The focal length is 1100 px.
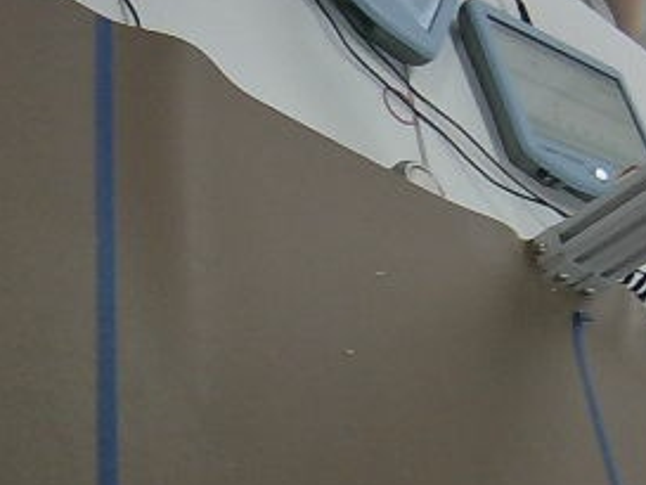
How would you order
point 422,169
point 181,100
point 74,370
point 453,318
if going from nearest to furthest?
point 74,370, point 181,100, point 453,318, point 422,169

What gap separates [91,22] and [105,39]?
12mm

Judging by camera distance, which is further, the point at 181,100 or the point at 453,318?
the point at 453,318

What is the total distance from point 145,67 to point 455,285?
25.0cm

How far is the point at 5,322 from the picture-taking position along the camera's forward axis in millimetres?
466

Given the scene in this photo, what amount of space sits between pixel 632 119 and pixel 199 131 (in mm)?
925

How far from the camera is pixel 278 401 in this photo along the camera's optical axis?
55.6cm

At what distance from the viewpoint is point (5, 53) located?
560 millimetres

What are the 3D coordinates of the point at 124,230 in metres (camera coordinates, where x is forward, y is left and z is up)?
(0.547, 0.099, 0.006)

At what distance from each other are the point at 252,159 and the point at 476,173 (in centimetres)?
46.8

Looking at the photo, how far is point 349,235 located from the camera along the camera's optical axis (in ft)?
2.24

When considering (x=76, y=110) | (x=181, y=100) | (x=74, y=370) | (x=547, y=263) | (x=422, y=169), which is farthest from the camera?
(x=422, y=169)

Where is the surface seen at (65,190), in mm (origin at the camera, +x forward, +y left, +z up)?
(535, 125, 25)

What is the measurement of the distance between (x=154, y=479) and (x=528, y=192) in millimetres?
745

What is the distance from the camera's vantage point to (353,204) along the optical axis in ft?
2.31

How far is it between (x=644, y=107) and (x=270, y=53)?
76.5 centimetres

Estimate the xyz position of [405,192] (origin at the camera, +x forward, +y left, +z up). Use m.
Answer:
(0.754, -0.056, 0.033)

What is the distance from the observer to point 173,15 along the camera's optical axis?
87.4 cm

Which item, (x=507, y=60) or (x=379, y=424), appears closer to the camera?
(x=379, y=424)

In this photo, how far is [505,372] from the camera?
0.72 metres

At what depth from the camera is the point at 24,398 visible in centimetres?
45.0

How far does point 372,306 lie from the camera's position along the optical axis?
25.91 inches

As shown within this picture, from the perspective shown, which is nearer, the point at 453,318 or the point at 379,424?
the point at 379,424
